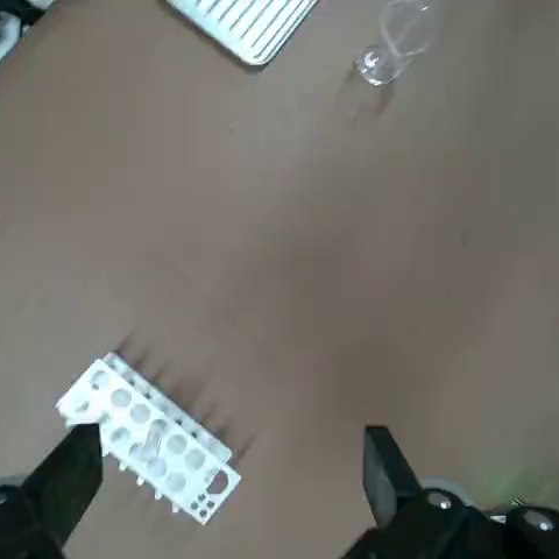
the rack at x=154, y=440 lateral offset from the jaws: 0.12 m to the left.
forward reach from the fingertips to the rack: 0.35 m.
